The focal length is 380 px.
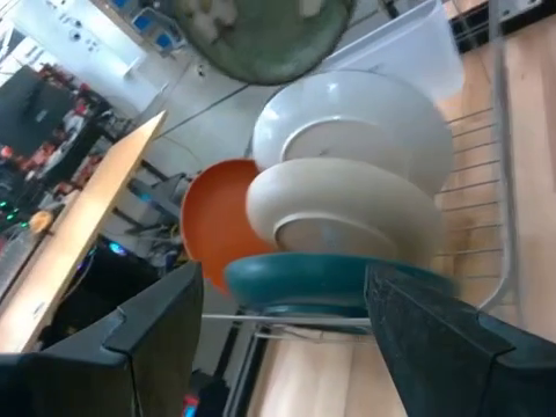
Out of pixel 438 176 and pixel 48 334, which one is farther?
pixel 48 334

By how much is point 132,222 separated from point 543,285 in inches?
121.55

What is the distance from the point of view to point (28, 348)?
135.7 centimetres

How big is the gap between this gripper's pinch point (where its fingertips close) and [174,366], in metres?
0.043

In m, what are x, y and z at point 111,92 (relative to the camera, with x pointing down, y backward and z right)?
(-1.423, -4.442, -2.032)

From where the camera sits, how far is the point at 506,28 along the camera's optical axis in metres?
0.529

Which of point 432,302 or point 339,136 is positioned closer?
point 432,302

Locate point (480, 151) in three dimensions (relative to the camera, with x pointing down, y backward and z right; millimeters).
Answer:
(-67, -452, 234)

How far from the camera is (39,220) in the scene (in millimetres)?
2173

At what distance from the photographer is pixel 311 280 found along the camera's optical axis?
255mm

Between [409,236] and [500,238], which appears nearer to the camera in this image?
[409,236]

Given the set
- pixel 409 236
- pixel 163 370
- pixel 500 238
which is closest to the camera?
pixel 163 370

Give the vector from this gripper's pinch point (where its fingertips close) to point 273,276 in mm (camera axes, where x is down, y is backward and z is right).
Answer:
(28, -158, -5)

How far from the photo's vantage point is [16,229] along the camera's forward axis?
2343 millimetres

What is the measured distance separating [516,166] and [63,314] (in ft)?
7.017

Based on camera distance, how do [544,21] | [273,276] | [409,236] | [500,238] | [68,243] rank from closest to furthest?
[273,276]
[409,236]
[500,238]
[544,21]
[68,243]

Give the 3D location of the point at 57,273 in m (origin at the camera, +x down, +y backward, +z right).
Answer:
(0.289, -1.581, -0.975)

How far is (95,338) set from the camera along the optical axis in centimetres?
6.0

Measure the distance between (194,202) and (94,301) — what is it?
199.6cm

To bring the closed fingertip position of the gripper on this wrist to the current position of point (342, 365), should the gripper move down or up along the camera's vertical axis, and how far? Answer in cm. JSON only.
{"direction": "down", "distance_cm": 15.1}

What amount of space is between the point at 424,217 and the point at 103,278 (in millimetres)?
2350

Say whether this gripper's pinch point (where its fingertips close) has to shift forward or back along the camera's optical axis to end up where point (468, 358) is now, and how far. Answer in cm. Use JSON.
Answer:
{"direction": "back", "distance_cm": 4.4}

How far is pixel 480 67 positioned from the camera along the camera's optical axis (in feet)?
1.733

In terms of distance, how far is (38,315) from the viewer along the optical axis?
4.685ft

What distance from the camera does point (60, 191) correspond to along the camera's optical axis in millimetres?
2556

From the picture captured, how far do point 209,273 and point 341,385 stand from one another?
0.183m

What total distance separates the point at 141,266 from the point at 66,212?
1.927 feet
